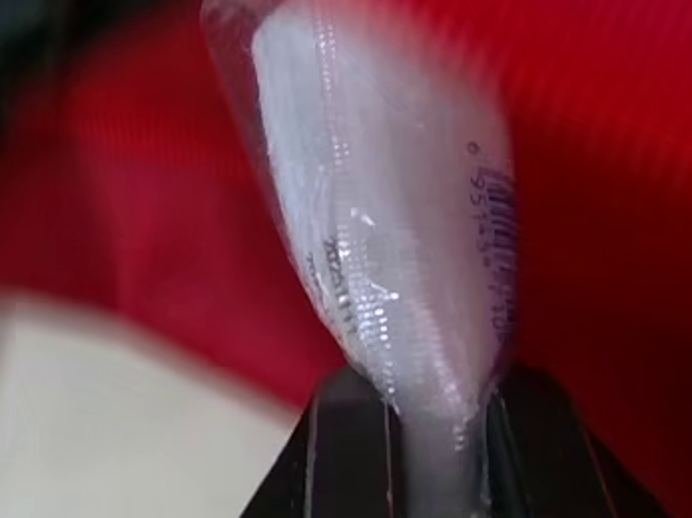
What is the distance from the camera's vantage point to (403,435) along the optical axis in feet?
0.241

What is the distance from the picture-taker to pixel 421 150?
78 millimetres

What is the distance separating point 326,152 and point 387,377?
2.3 cm

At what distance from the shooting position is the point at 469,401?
0.242ft

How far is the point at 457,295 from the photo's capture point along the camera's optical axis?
0.076 meters

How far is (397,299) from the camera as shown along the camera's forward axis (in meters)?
0.075

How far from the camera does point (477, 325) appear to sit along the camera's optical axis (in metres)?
0.076

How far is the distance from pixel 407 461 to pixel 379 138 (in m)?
0.032

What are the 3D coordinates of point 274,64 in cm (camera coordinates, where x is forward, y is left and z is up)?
(8.3, 0.7, 2.0)

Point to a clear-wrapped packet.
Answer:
(387, 258)

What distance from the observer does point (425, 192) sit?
77 millimetres

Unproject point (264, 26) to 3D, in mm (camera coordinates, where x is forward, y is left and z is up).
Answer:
(84, 8, 24)

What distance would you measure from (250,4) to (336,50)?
0.013 m

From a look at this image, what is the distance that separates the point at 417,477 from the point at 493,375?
0.012m

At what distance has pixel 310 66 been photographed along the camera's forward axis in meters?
0.081
